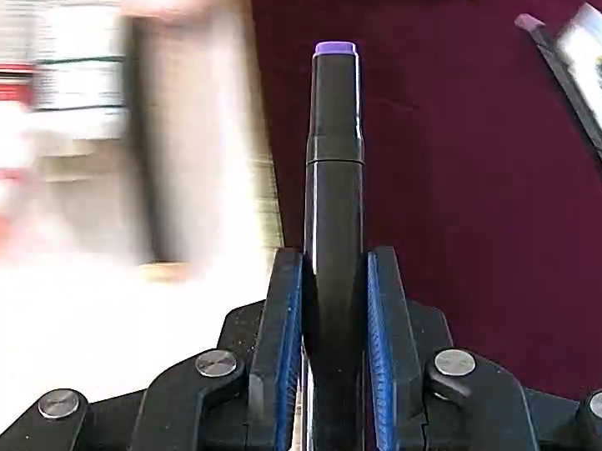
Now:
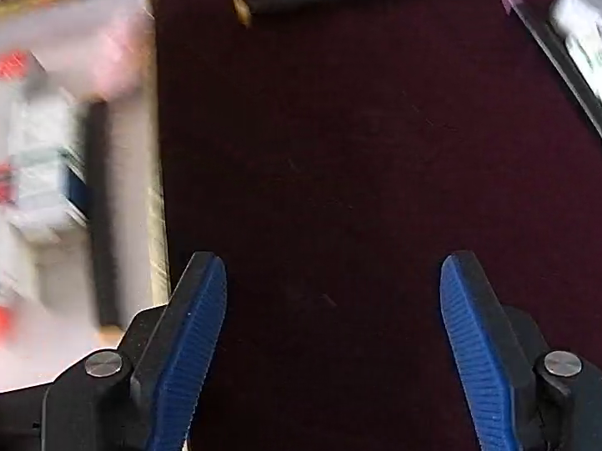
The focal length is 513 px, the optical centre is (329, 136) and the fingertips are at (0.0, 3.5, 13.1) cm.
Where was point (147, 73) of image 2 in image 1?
[231, 1]
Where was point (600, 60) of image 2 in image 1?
[598, 89]
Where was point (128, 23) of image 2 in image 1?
out of view
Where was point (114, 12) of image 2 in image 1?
out of view
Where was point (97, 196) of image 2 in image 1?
[144, 118]
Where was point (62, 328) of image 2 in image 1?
[94, 257]
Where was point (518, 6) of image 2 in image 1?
[534, 30]
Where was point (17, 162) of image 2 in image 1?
[44, 66]
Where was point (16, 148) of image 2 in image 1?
[43, 52]
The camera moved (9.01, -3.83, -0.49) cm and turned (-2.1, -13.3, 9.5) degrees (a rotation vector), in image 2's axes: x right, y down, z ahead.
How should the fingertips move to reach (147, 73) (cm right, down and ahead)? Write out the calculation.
In image 1: (231, 1)
Lens distortion: small
With the camera's turn undone = (231, 1) rotated by (2.1, 13.3, -9.5) degrees = (328, -8)
Disparity in x = 328 - 147 = 181 px
Pixels from centre = 328 - 329 = -1 px
Depth = (focal length * move right - pixels from centre * move ahead) / disparity = (513 * 9.01 - (-1) * (-0.49)) / 181 = (4622.13 - 0.49) / 181 = 4621.64 / 181 = 25.5 cm
Right of the camera: about -9.5 cm
Down from the camera: about -3.3 cm
From the fingertips = (right, down, depth) - fingertips = (-9.5, -3.3, 25.5) - (0.0, 3.5, 13.1) = (-9.5, -6.8, 12.4) cm
Would the fingertips close on that exact spot? no
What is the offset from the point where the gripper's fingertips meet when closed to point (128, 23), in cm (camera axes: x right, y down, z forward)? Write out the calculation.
In image 1: out of view, so can't triangulate
Estimated depth: about 26.7 cm
Right of the camera: about -11.3 cm
Down from the camera: about -6.3 cm
From the fingertips = (right, down, depth) - fingertips = (-11.3, -6.3, 26.7) - (0.0, 3.5, 13.1) = (-11.3, -9.8, 13.6) cm
Would the fingertips close on that exact spot? no
